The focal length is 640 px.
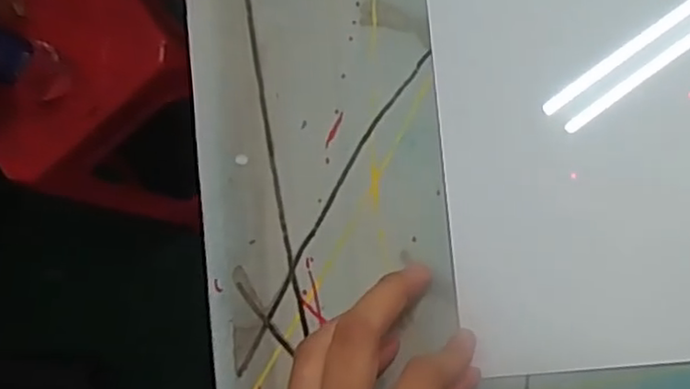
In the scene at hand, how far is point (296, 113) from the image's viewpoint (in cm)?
31.8

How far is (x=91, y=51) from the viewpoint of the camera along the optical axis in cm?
86.4

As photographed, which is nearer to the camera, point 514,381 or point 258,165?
point 514,381

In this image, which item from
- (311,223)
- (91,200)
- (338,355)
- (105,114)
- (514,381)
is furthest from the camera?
(91,200)

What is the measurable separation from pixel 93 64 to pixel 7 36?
13.8cm

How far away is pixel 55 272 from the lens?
126.6cm

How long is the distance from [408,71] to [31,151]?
0.69m

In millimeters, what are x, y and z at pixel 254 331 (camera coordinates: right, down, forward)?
(-41, 65, 318)

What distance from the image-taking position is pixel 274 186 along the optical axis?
1.053 feet

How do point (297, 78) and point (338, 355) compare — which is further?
point (297, 78)

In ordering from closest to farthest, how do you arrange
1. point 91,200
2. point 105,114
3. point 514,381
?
point 514,381 < point 105,114 < point 91,200

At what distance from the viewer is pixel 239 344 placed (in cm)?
32.2

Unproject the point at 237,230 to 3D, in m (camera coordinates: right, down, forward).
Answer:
(-0.049, 0.017, 0.323)

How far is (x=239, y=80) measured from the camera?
0.33m

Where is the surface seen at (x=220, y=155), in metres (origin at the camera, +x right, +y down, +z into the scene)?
(-0.058, -0.019, 0.330)

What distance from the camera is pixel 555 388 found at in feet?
0.91

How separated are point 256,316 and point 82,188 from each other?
0.72 metres

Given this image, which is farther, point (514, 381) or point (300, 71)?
point (300, 71)

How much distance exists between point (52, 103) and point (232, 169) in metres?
0.61

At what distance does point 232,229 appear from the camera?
12.75 inches

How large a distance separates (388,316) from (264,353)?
3.55 inches

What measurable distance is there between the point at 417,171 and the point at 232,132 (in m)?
0.09

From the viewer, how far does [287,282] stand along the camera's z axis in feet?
1.04
